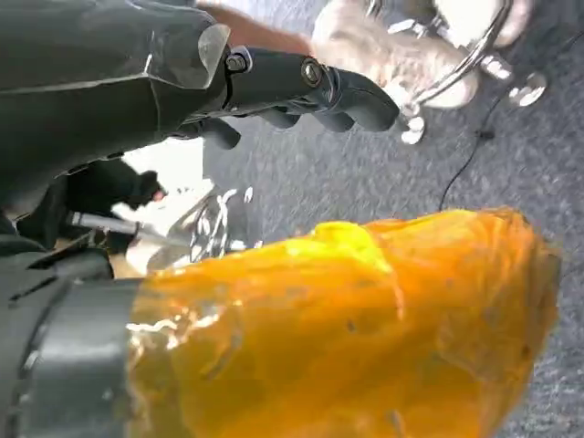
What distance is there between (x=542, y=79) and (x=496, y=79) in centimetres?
5.8

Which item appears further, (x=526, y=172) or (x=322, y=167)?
(x=322, y=167)

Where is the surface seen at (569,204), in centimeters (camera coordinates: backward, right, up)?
(-44.7, 31.6, 1.6)

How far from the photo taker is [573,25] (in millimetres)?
479

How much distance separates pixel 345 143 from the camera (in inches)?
29.95

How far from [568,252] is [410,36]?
0.337m

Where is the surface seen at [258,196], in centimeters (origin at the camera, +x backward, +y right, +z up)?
(-97.8, -8.4, 5.5)

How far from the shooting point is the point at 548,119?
18.93 inches

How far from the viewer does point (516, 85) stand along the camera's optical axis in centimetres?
51.6

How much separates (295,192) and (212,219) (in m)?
0.300

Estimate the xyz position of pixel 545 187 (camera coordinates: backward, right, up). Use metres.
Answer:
(-0.469, 0.302, 0.037)

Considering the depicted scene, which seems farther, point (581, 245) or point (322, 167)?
point (322, 167)

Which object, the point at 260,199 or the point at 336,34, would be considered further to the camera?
the point at 260,199

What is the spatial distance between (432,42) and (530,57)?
0.125 metres

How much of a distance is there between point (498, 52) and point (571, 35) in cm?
8.3

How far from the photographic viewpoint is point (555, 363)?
1.415 feet

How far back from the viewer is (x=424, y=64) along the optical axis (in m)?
0.512

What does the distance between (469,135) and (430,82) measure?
102mm

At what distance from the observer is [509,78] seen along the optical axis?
0.523 meters

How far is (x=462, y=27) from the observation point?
20.47 inches

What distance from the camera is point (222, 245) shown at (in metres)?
0.979
